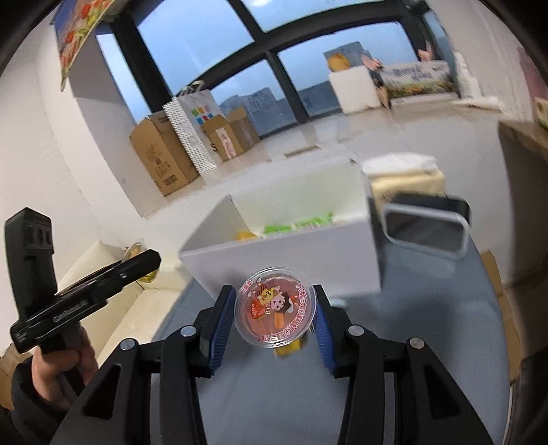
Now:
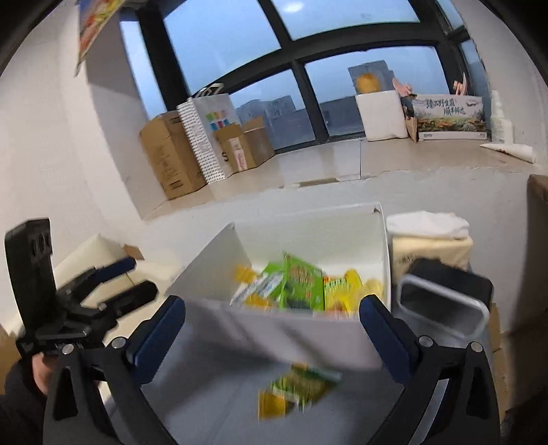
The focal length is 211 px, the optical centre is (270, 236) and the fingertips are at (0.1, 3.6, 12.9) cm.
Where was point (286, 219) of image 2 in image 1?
[275, 182]
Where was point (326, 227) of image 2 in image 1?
[312, 183]
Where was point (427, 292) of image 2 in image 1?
[408, 216]
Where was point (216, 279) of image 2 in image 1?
[220, 239]
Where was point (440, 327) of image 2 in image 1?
[430, 251]
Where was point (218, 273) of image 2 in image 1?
[221, 237]
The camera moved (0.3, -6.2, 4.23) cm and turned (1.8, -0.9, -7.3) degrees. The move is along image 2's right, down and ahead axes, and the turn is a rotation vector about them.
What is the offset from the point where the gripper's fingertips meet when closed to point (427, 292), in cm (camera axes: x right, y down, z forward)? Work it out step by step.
Same point in image 1: (408, 216)
Lens distortion: too large to triangulate
Depth by eye ≈ 19.4 cm
Right of the camera ≈ 18.8 cm
Down from the camera ≈ 6.6 cm
Offset = (right, down, depth) - fingertips = (18.8, 6.6, 19.4) - (0.1, 3.6, 12.9) = (18.7, 3.0, 6.5) cm
Between the fingers? no
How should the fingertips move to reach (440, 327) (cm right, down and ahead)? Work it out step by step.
Same point in image 1: (430, 251)
Lens distortion: too large to triangulate
Depth by eye ≈ 18.8 cm
Right of the camera ≈ 22.3 cm
Down from the camera ≈ 11.8 cm
Offset = (right, down, depth) - fingertips = (22.3, 11.8, 18.8) - (0.1, 3.6, 12.9) = (22.2, 8.2, 5.9) cm
Between the fingers? no
